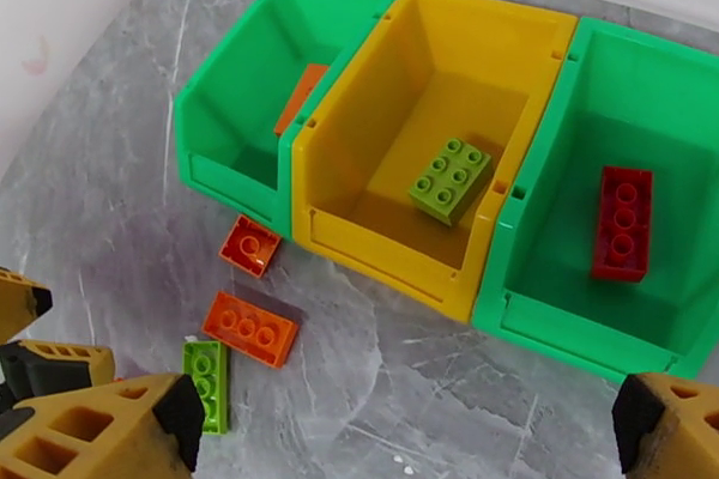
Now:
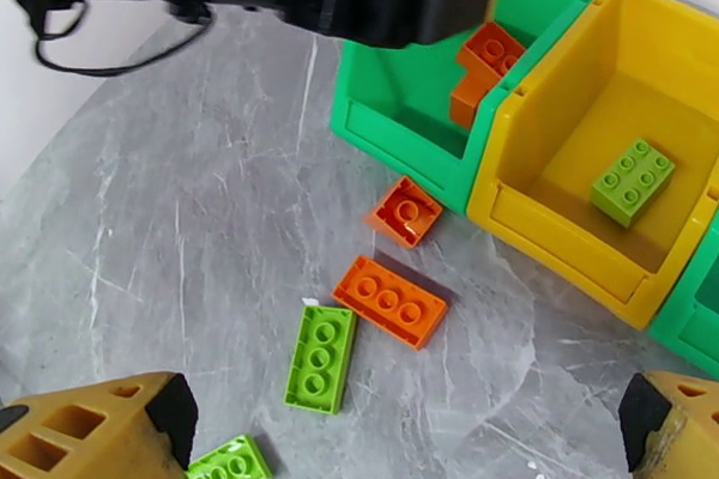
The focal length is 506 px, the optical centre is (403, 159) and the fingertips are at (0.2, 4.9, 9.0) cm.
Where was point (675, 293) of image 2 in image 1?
[483, 287]
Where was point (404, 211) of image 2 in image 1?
[247, 245]
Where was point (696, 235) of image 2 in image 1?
[487, 230]
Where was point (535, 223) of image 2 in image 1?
[350, 239]
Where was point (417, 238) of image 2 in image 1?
[263, 268]
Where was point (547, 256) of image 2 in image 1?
[365, 268]
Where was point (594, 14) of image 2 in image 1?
[385, 29]
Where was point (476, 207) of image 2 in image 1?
[298, 234]
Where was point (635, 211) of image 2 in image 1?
[452, 209]
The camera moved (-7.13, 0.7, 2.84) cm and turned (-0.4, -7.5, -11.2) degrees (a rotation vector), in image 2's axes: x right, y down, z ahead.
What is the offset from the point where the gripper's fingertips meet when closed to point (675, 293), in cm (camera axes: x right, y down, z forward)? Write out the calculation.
Same point in image 1: (483, 287)
Lens distortion: too large to triangulate
Depth ≈ 20.4 cm
Right of the camera ≈ 12.8 cm
Down from the camera ≈ 6.3 cm
From the fingertips = (right, down, depth) − fingertips = (12.8, 6.3, 20.4) − (0.2, 4.9, 9.0) = (12.6, 1.4, 11.4) cm
Between the fingers? no
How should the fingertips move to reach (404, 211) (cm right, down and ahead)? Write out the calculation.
Same point in image 1: (247, 245)
Lens distortion: too large to triangulate
Depth ≈ 30.9 cm
Right of the camera = (x − centre x) × depth / focal length = (404 − 403) × 30.9 / 506 = 0.1 cm
Down from the camera = (y − centre y) × depth / focal length = (211 − 159) × 30.9 / 506 = 3.2 cm
From the fingertips = (right, down, depth) − fingertips = (0.1, 3.2, 30.9) − (0.2, 4.9, 9.0) = (-0.1, -1.7, 21.9) cm
Between the fingers? no
